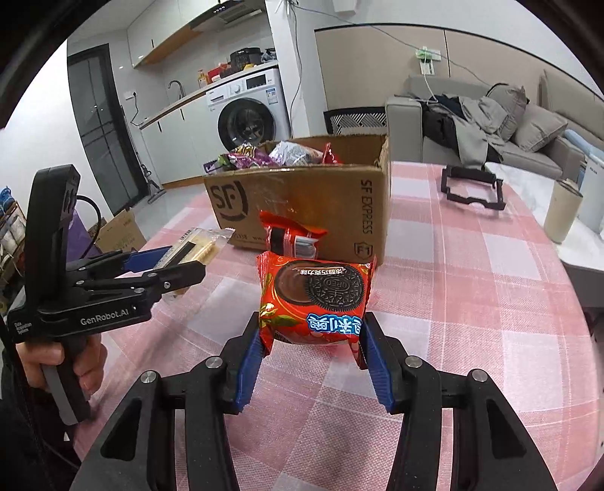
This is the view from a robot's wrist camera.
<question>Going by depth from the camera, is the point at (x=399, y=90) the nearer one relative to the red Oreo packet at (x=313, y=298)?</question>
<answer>no</answer>
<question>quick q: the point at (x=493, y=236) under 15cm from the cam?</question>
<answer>no</answer>
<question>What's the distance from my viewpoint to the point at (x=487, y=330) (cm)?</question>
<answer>16.6cm</answer>
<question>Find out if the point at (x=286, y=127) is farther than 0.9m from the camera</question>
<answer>yes</answer>
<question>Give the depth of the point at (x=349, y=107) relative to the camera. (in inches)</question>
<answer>68.8in</answer>
